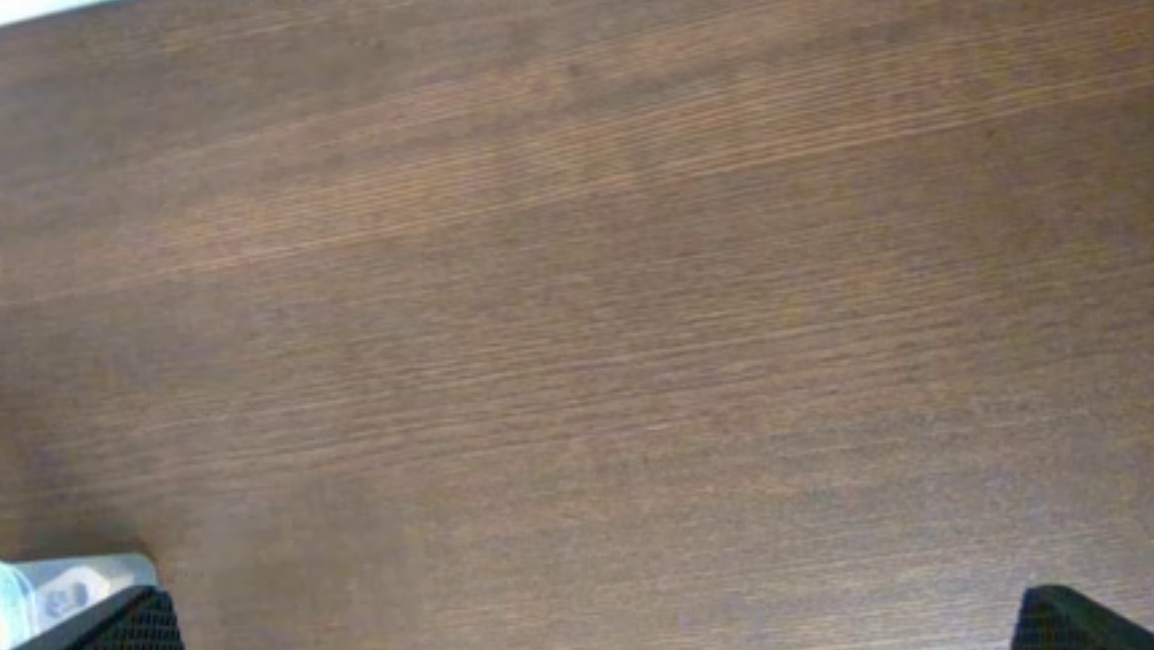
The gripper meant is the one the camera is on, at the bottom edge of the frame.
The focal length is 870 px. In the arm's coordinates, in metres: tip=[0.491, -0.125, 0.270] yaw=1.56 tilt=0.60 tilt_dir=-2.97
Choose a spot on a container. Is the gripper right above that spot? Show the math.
Container: pixel (36, 594)
Spot straight below the gripper: (667, 496)
Offset right in the picture: about -0.237 m
Offset up in the picture: about -0.038 m
Picture right, in the arm's axes = (cos(yaw), sin(yaw)) = (cos(1.56), sin(1.56)) = (0.011, 1.000)
Picture up, in the arm's axes = (-sin(yaw), cos(yaw)) = (-1.000, 0.011)
Move = offset right * picture right + offset up * picture up = -0.237 * (0.011, 1.000) + (-0.038) * (-1.000, 0.011) = (0.035, -0.237) m
New position = tip + move = (0.491, -0.125) + (0.035, -0.237) = (0.526, -0.362) m
Distance to move = sqrt(0.035^2 + (-0.237)^2) = 0.240 m
Lined up (within 0.02 m)? 0.240 >= 0.02, so no
